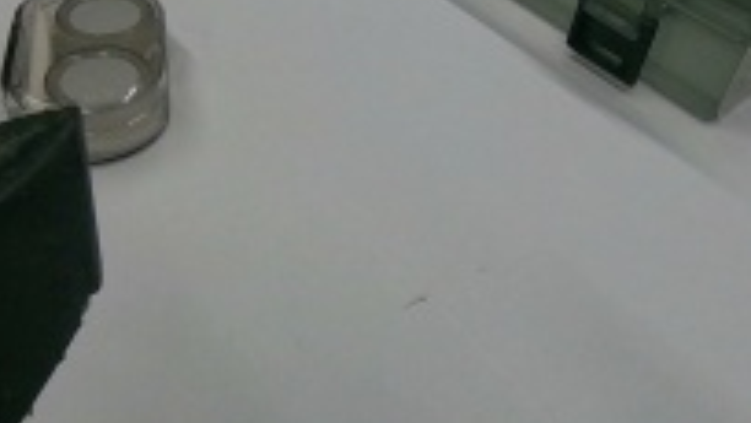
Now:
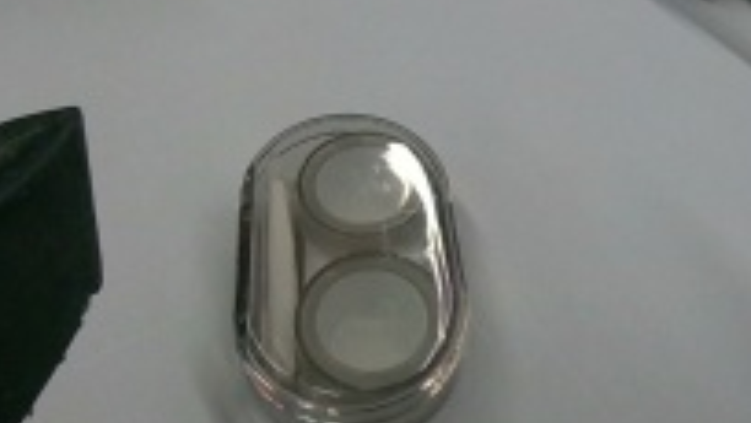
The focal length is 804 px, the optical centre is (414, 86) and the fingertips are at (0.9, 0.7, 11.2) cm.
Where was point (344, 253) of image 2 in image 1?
[86, 47]
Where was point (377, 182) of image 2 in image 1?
[116, 13]
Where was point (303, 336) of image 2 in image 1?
[50, 88]
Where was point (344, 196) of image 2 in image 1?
[90, 21]
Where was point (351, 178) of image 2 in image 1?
[97, 12]
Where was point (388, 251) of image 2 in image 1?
[118, 47]
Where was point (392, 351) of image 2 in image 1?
[113, 95]
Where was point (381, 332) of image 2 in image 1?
[106, 88]
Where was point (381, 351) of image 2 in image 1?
[105, 95]
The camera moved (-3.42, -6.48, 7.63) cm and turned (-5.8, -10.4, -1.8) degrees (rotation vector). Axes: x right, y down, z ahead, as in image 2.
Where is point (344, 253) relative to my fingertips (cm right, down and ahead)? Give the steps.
Match in image 1: (86, 47)
Lens distortion: small
Without the rotation = (86, 47) rotated by (5.8, 10.4, 1.8) degrees = (246, -39)
Disparity in y = -39 - 253 = -292 px
Pixels from centre = -39 - 86 = -125 px
Depth = (focal length · move down - pixels from centre · move ahead) / disparity = (804 · (-6.48) - (-125) · 7.63) / (-292) = (-5209.92 - (-953.75)) / (-292) = -4256.17 / (-292) = 14.6 cm
Right of the camera = (x - centre x) · depth / focal length = (344 - 414) · 14.6 / 804 = -1.3 cm
Down from the camera = (y - centre y) · depth / focal length = (253 - 86) · 14.6 / 804 = 3.0 cm
Offset = (right, down, depth) - fingertips = (-1.3, 3.0, 14.6) - (0.9, 0.7, 11.2) = (-2.2, 2.3, 3.4) cm
Would closing now pinch that exact spot? no
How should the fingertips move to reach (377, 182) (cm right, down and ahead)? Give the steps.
Match in image 1: (116, 13)
Lens distortion: small
Without the rotation = (116, 13) rotated by (5.8, 10.4, 1.8) degrees = (274, -72)
Disparity in y = -72 - 182 = -254 px
Pixels from centre = -72 - 86 = -158 px
Depth = (focal length · move down - pixels from centre · move ahead) / disparity = (804 · (-6.48) - (-158) · 7.63) / (-254) = (-5209.92 - (-1205.54)) / (-254) = -4004.38 / (-254) = 15.8 cm
Right of the camera = (x - centre x) · depth / focal length = (377 - 414) · 15.8 / 804 = -0.7 cm
Down from the camera = (y - centre y) · depth / focal length = (182 - 86) · 15.8 / 804 = 1.9 cm
Offset = (right, down, depth) - fingertips = (-0.7, 1.9, 15.8) - (0.9, 0.7, 11.2) = (-1.6, 1.2, 4.6) cm
Would closing now pinch that exact spot? no
